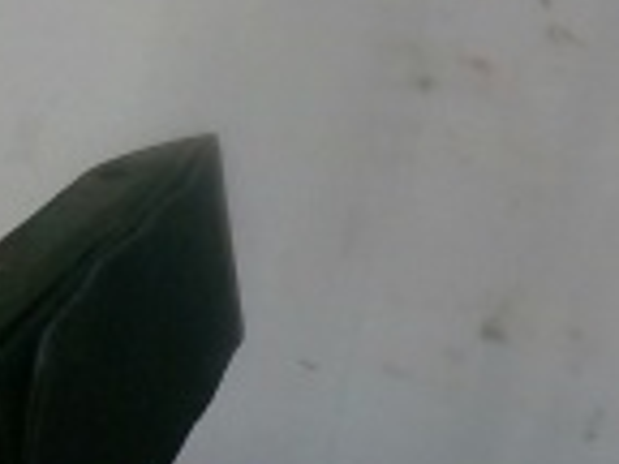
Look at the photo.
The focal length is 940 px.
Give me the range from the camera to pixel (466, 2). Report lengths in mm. About 257 mm.
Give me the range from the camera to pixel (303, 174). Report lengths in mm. About 285 mm.
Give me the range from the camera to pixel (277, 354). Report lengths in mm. About 301 mm.
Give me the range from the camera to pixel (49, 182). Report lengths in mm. About 314 mm.
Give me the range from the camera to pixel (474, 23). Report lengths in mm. About 258 mm.
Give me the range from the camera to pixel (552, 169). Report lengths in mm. About 259 mm.
